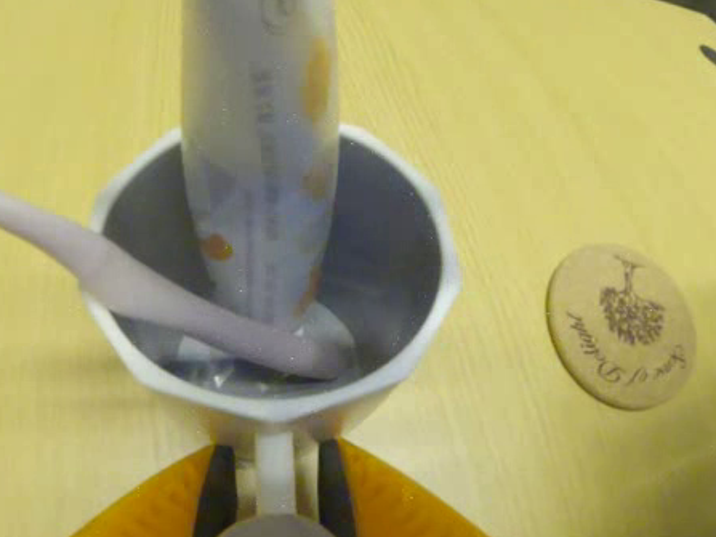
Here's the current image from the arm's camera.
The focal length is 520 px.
From where this photo was taken, how far away is the surface at (x=21, y=345) (cm)? A rough figure will do. Answer: 20cm
What depth does the camera see the surface at (x=431, y=68) at (cm)? A rough figure will do. Answer: 35cm
what depth is the surface at (x=245, y=246) at
Measure in cm. A rough figure will do. Answer: 12cm
How far does the camera sit from the surface at (x=612, y=113) (cm)? A rough figure will do. Answer: 37cm
Judge whether the surface at (x=579, y=284) lies more than 40cm away from the camera. True or false? Answer: False
For this image, determine the depth of the surface at (x=603, y=364). Measure in cm. A rough figure will do. Answer: 24cm
Along the viewing direction, how far away is the surface at (x=471, y=316) (cm)? A rough figure will do. Answer: 24cm
